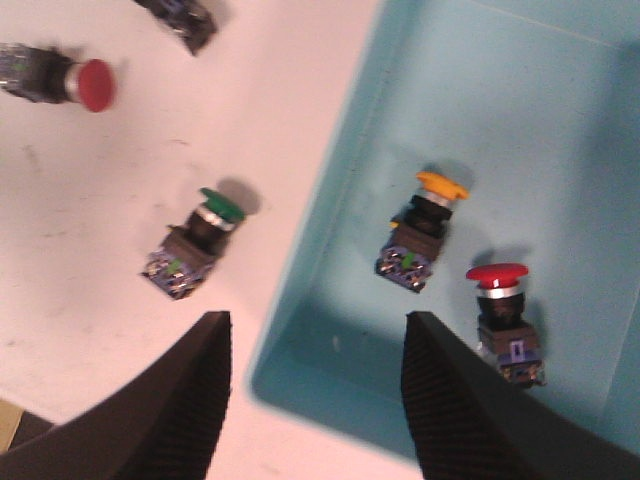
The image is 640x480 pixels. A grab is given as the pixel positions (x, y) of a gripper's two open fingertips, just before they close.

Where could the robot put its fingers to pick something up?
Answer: [[377, 215], [453, 248]]

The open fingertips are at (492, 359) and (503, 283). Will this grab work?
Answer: No

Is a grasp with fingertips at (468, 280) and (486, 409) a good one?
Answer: No

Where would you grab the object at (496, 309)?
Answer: [[459, 326], [536, 315]]

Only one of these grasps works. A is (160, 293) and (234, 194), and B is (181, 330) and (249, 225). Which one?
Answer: A

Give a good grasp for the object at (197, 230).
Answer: [[165, 220], [230, 266]]

